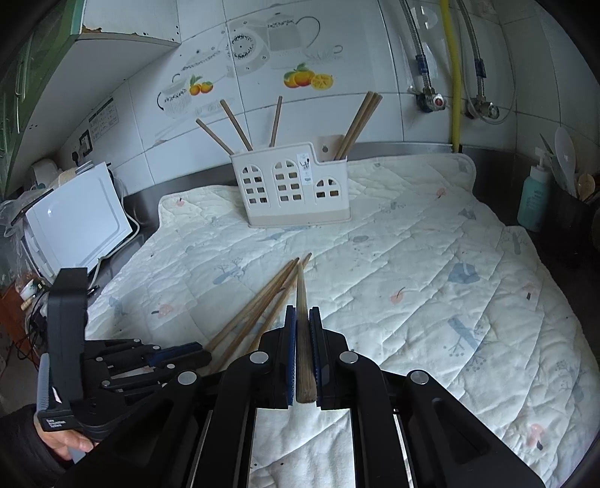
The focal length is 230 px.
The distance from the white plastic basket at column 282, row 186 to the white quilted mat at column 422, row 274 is 25.1 centimetres.
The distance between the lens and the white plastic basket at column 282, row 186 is 36.7 centimetres.
